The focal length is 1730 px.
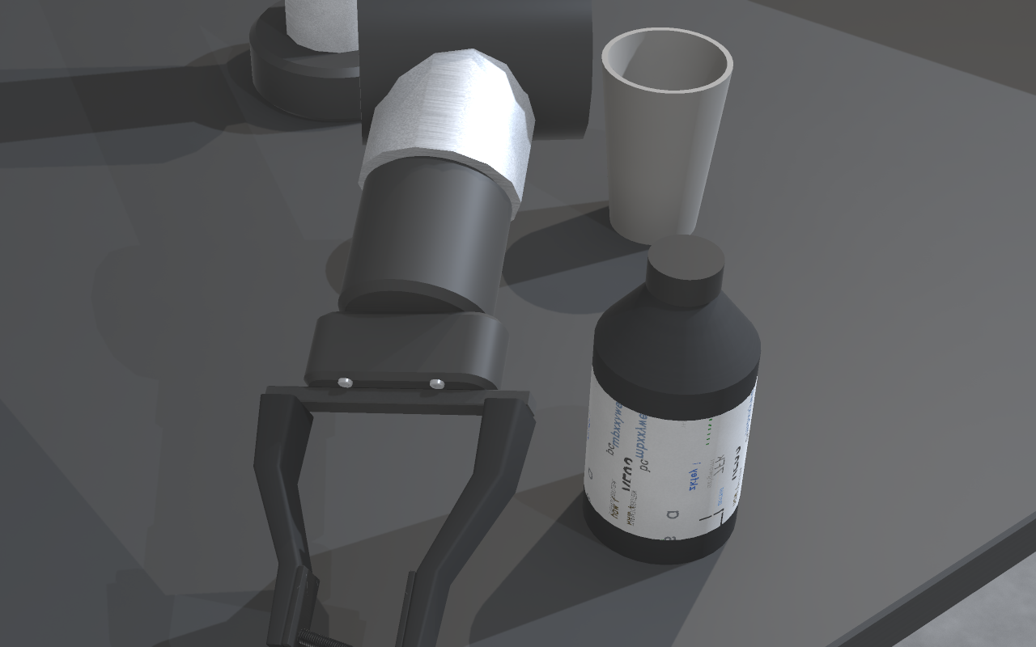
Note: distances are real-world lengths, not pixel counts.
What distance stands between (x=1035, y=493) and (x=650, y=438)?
0.199 meters

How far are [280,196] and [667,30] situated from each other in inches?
8.91

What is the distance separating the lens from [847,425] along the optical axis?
806 mm

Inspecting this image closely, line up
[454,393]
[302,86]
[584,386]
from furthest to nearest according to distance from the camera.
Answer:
[302,86] > [584,386] > [454,393]

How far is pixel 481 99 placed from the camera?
628mm

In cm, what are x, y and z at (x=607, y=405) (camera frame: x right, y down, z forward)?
(3.6, 3.3, 69.7)

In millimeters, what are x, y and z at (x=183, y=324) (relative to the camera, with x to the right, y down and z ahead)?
(-164, 1, 851)

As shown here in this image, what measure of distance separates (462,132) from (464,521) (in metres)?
0.143

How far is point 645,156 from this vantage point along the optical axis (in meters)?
0.874

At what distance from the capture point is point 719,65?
2.895 feet

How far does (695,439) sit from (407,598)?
17.4cm

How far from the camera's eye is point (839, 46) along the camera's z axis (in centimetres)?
108.5

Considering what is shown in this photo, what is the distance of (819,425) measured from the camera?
0.805m

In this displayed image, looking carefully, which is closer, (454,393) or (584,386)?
(454,393)

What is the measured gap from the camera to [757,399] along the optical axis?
0.819 meters

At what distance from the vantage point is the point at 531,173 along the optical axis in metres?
0.964

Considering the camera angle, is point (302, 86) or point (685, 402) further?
point (302, 86)

